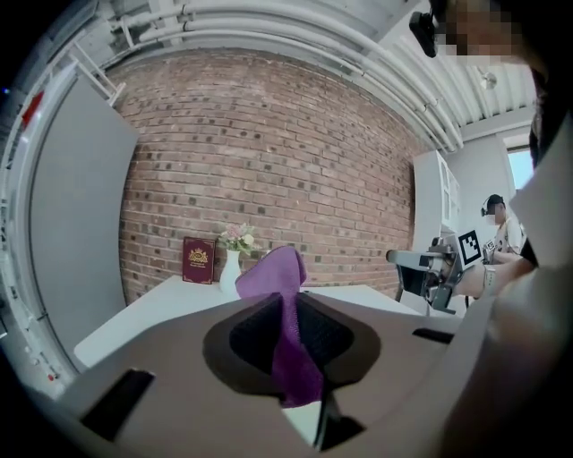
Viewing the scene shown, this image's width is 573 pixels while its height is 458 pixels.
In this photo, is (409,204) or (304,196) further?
(409,204)

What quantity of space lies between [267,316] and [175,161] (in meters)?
0.88

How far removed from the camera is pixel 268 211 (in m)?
0.71

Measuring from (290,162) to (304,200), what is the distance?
9.39 inches

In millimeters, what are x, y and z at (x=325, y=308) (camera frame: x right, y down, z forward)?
(25, 52, 77)

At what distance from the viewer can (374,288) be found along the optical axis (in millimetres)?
934

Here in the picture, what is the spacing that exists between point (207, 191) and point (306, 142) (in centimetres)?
64.6

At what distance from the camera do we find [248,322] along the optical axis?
6.3cm

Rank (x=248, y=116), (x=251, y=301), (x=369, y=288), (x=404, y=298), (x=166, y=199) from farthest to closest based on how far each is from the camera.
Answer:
(x=404, y=298) > (x=369, y=288) > (x=248, y=116) > (x=166, y=199) > (x=251, y=301)

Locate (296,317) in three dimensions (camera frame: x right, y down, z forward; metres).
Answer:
(0.009, 0.076, 0.101)

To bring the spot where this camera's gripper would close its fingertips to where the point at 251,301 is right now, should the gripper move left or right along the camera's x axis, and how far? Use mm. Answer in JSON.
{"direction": "left", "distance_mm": 33}

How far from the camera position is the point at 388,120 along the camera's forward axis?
0.96 m

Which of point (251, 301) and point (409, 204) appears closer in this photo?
point (251, 301)

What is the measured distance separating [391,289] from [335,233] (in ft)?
2.87

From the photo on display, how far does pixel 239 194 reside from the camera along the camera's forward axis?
675 millimetres

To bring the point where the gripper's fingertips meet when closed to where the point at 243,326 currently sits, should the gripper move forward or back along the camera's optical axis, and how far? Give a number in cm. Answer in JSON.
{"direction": "back", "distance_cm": 5.1}

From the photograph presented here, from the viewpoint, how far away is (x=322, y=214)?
2.600ft

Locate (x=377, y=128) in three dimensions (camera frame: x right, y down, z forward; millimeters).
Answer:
(815, -886, 908)

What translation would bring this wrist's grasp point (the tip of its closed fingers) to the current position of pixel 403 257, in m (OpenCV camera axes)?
(0.203, 0.000, 0.085)

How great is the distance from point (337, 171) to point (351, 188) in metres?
0.15

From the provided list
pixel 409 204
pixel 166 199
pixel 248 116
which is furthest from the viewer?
pixel 409 204

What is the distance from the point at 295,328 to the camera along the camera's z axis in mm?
99

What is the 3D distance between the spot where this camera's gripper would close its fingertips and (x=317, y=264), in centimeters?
73.0

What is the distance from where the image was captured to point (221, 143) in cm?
63.5

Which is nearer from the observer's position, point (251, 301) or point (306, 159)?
point (251, 301)

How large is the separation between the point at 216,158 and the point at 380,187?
1.14 metres

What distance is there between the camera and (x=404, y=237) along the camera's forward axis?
1009mm
